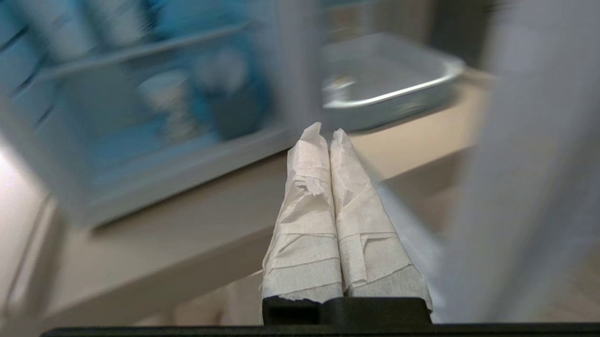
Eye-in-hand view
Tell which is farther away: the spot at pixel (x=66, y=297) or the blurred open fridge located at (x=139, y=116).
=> blurred open fridge located at (x=139, y=116)
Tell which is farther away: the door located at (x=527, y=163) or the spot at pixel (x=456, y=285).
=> spot at pixel (x=456, y=285)
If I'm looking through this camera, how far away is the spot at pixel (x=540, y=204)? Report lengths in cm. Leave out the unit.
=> 13.2
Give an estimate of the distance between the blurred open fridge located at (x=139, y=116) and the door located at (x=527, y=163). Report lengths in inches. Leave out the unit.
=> 23.0
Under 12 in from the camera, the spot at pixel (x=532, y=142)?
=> Yes
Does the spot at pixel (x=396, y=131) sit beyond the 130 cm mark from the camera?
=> No
